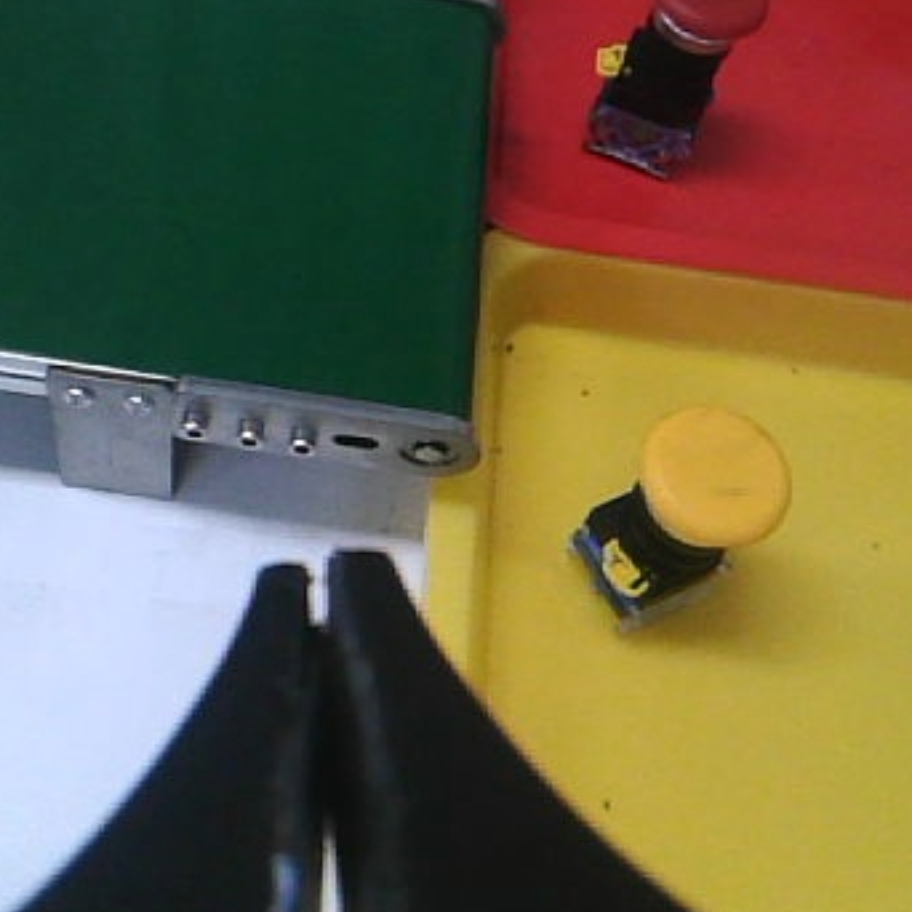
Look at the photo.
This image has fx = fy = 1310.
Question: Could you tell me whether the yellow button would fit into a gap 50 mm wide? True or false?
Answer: true

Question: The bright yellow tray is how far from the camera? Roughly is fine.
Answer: The camera is 370 mm from the bright yellow tray.

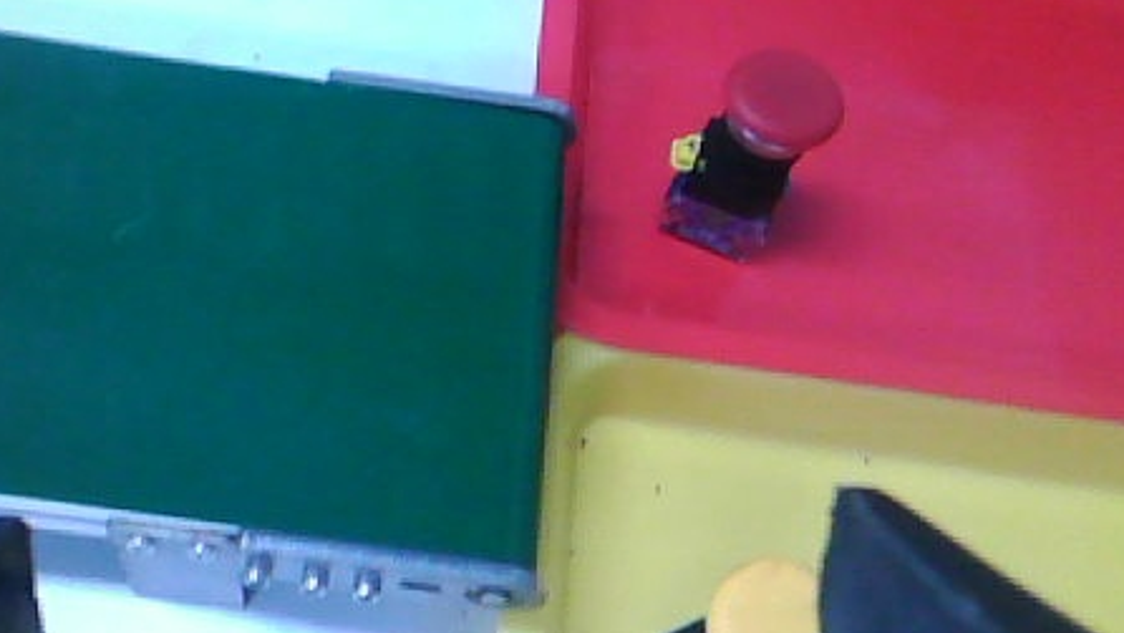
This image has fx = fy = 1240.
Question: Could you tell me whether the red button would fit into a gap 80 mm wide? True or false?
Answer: true

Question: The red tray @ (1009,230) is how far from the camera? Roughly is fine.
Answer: The camera is 463 mm from the red tray @ (1009,230).

